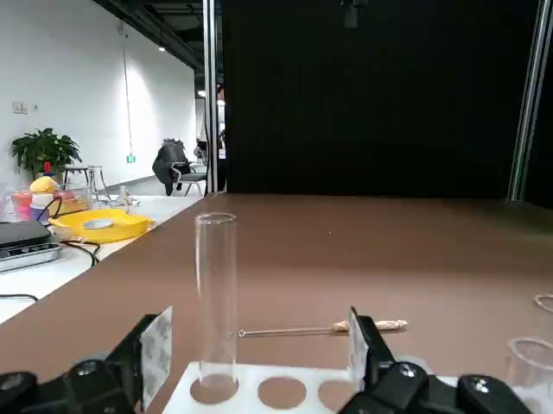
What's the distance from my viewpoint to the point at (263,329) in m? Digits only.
0.379

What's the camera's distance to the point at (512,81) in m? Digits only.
1.162

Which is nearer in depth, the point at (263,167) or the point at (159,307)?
point at (159,307)

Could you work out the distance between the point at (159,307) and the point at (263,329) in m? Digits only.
0.144

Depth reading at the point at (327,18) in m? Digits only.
1.165

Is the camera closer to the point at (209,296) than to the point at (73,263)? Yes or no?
yes

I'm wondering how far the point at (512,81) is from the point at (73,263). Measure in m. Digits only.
1.424

